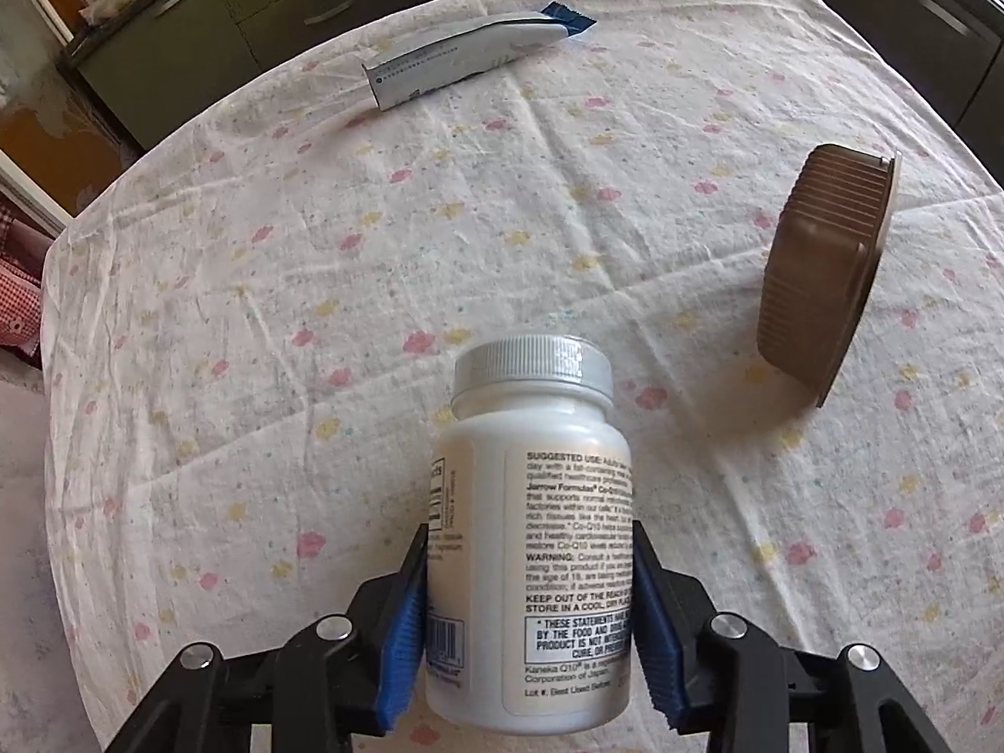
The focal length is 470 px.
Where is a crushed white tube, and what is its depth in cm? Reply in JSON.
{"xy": [466, 57], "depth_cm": 18.4}
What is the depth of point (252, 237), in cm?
17.9
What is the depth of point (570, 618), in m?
0.083
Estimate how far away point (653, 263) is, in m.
0.153
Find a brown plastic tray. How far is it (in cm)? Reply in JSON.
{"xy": [824, 278], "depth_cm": 9.0}
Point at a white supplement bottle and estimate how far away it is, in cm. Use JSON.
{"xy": [530, 533], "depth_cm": 8.6}
